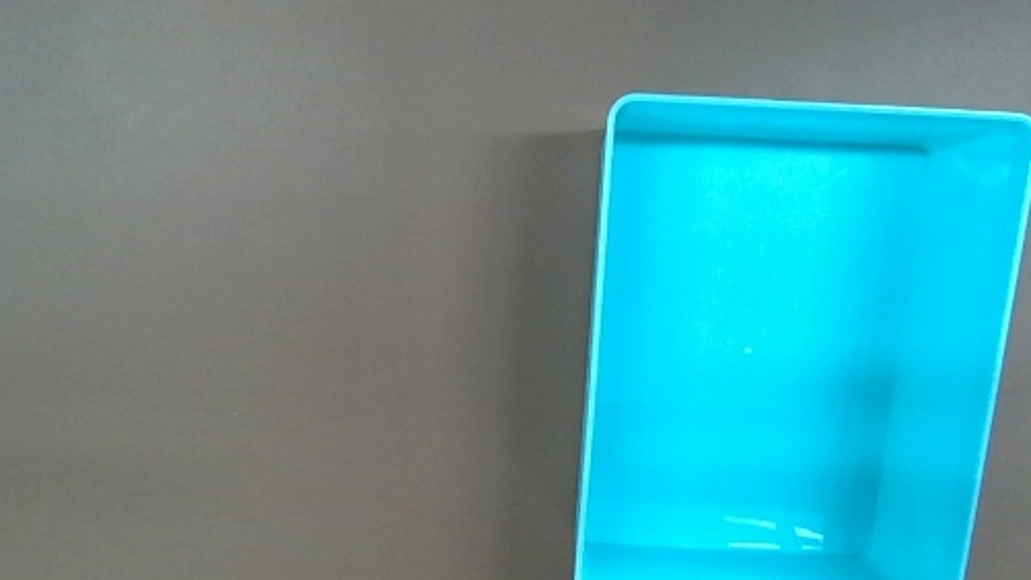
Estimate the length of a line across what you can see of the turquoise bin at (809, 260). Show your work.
Real size ≈ 25.1 cm
Edge pixels: (591, 355), (996, 383)
Size in pixels = √((996 - 591)² + (383 - 355)²) = 406 px
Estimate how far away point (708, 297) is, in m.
0.56
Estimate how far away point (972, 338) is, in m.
0.49
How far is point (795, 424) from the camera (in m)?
0.57
